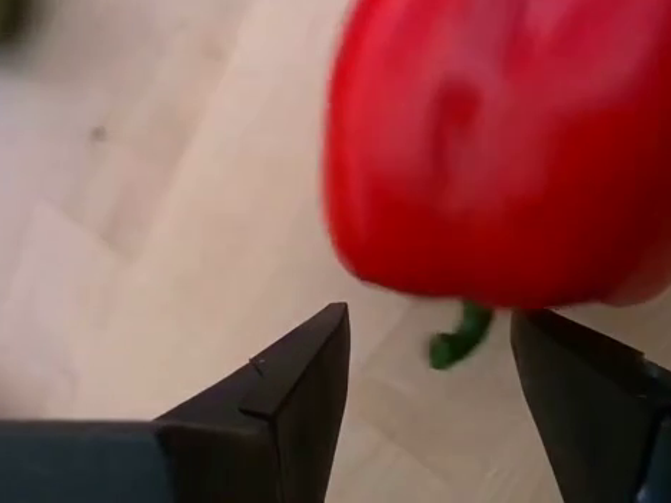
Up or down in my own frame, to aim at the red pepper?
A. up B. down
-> A
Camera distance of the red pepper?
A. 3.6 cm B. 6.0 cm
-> B
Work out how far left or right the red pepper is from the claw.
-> Right 1.1 cm
